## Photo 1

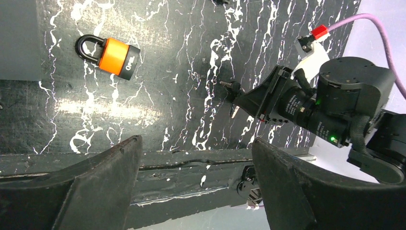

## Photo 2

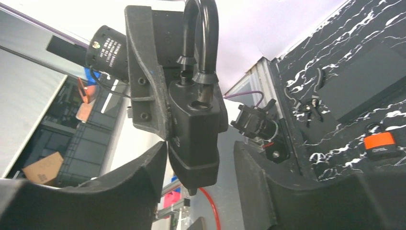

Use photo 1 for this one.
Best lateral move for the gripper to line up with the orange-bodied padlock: left.
